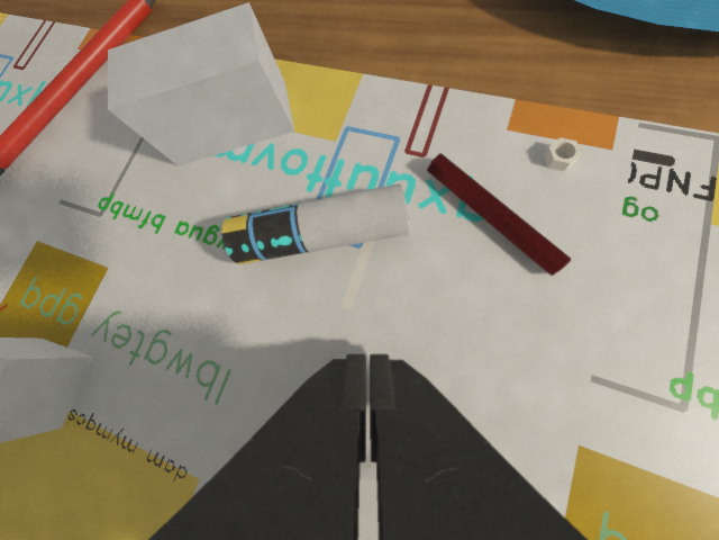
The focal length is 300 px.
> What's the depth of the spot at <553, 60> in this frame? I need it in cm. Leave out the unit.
12.8
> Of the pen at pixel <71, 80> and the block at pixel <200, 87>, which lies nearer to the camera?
block
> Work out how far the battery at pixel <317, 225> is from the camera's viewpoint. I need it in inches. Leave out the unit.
4.1
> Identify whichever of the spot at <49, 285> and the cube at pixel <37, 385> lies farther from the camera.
spot at <49, 285>
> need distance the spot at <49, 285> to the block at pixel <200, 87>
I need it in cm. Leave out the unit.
11.0
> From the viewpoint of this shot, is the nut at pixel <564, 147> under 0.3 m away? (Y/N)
Y
